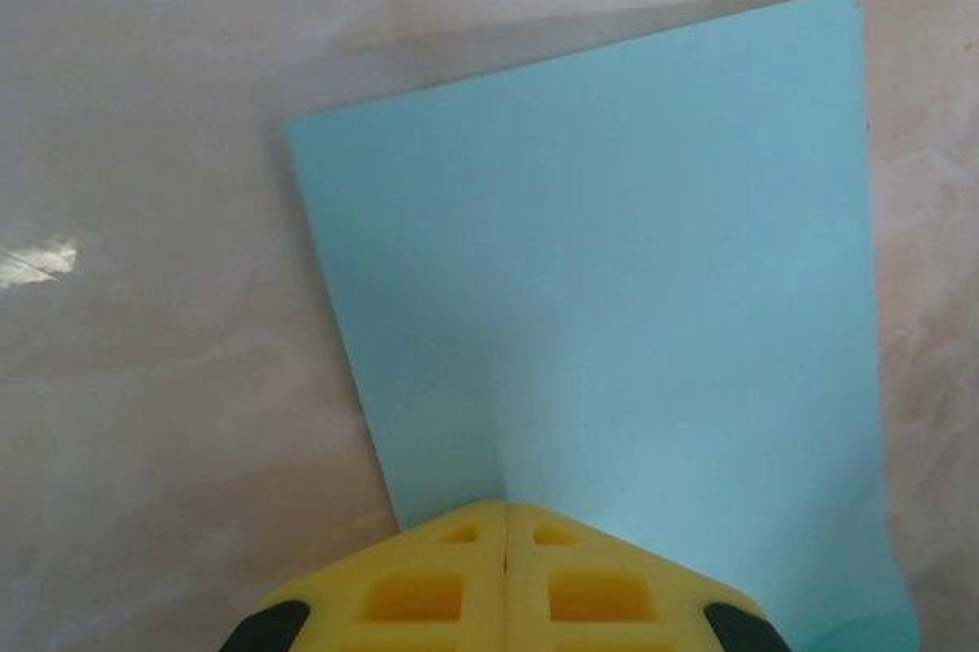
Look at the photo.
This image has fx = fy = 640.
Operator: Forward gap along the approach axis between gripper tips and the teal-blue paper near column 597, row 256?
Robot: 1.7 cm.
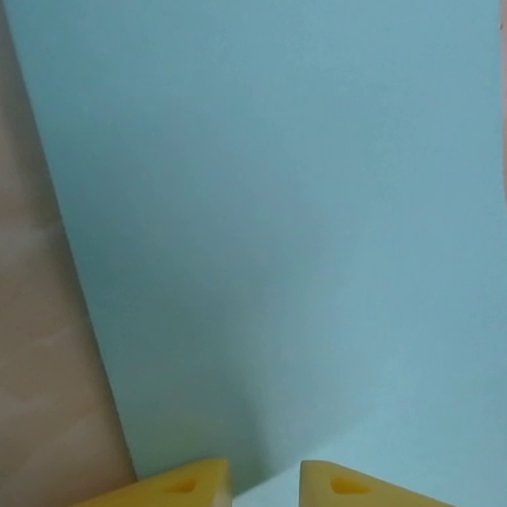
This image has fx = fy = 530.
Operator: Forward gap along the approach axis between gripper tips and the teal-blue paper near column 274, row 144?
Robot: 1.8 cm.
